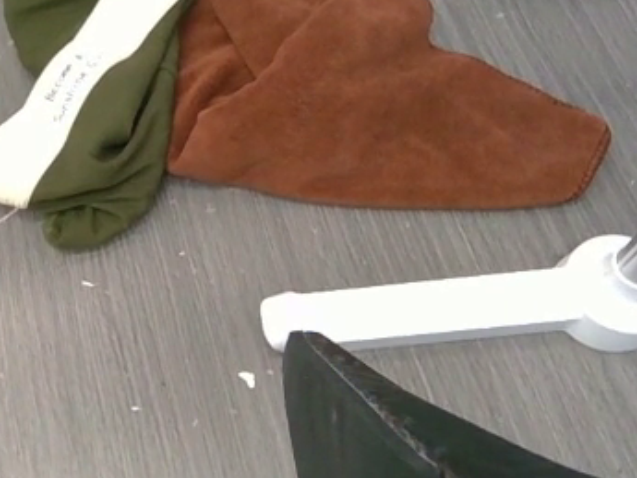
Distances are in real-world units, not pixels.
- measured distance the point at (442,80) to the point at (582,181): 0.099 m
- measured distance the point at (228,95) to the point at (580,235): 0.216 m
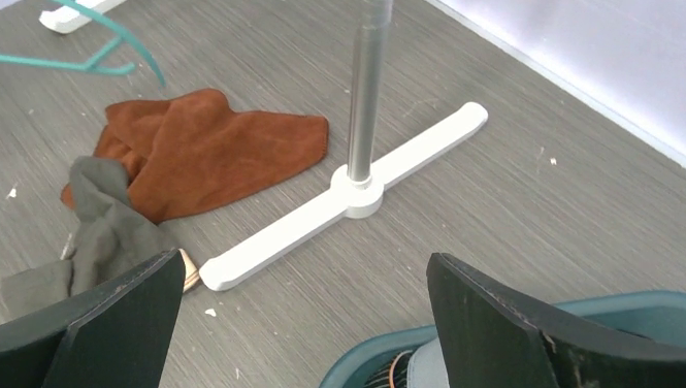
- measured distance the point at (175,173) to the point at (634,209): 0.501 m
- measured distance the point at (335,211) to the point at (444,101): 0.221 m
